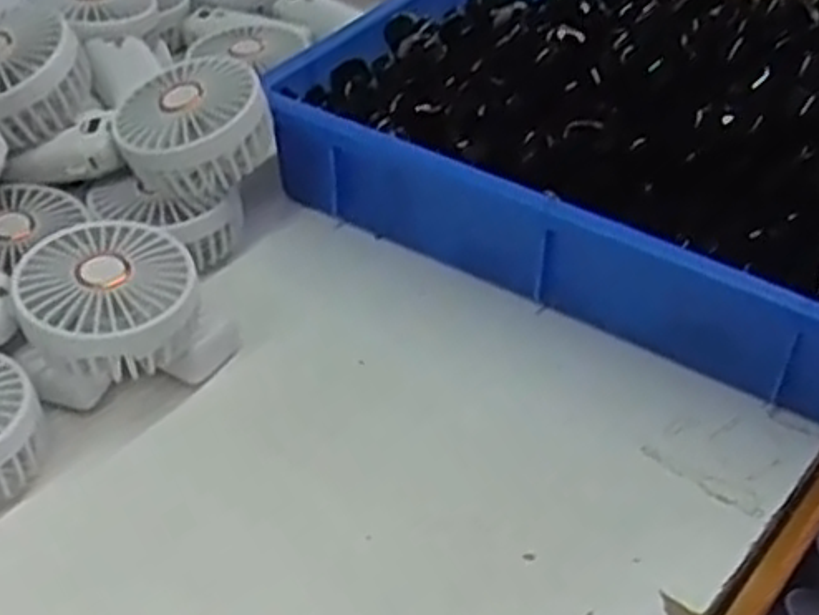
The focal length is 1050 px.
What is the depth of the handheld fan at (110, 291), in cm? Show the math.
Edges: (17, 324), (233, 324)
Actual size: about 11.3 cm
Apparent size = 233 - 17 = 216 px
Distance = focal length * actual size / apparent size = 1050 * 11.3 / 216 = 54.9 cm
